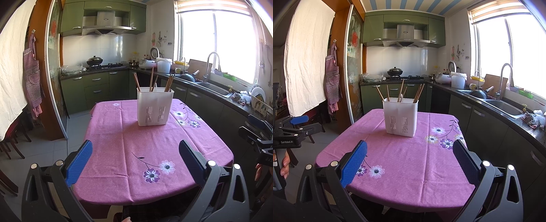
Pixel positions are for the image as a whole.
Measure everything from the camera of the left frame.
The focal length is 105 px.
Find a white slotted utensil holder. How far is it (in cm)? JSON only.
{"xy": [155, 106], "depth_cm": 40.9}
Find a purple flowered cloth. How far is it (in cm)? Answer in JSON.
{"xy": [136, 145], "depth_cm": 35.8}
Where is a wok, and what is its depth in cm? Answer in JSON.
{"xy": [94, 61], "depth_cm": 164.4}
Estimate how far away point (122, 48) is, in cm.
212.5
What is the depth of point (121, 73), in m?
1.850
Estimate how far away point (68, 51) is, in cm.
156.4
